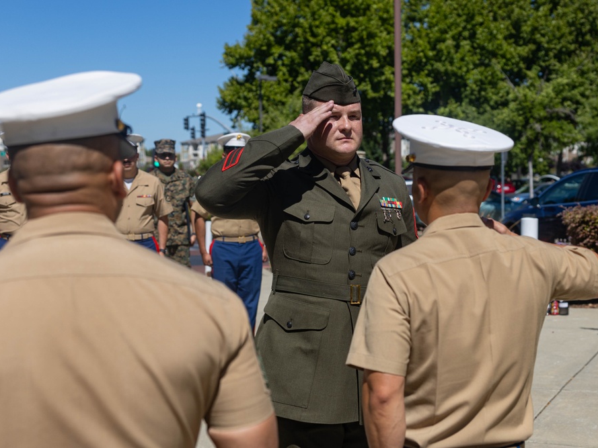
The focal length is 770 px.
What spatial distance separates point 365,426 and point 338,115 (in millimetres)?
1607

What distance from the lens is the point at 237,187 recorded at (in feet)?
10.6

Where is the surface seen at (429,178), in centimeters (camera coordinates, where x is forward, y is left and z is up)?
(238, -40, 14)

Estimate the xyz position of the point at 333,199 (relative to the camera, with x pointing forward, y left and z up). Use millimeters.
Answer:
(3402, -151, 110)

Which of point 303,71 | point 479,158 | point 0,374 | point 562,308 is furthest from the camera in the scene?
point 303,71

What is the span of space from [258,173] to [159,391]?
1.85 metres

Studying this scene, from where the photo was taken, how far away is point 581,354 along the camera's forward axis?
23.9ft

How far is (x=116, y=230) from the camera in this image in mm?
1613

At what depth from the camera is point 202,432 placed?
17.8ft

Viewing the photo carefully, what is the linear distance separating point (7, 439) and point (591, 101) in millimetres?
30768

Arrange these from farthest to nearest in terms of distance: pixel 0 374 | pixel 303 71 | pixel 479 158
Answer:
pixel 303 71 > pixel 479 158 > pixel 0 374

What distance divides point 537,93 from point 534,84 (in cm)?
115

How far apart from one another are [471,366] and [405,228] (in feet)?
4.39

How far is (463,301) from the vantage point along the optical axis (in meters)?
2.20

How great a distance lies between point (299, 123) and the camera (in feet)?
10.8

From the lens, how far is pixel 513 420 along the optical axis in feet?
7.55

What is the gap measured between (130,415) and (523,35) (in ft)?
135

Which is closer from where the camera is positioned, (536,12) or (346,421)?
(346,421)

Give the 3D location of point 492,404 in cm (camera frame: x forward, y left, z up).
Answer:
(225, -56, -53)

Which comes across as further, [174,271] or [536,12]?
[536,12]

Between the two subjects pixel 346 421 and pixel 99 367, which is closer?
pixel 99 367

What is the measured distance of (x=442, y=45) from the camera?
3832 centimetres

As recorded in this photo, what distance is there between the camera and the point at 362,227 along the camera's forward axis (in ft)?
11.0
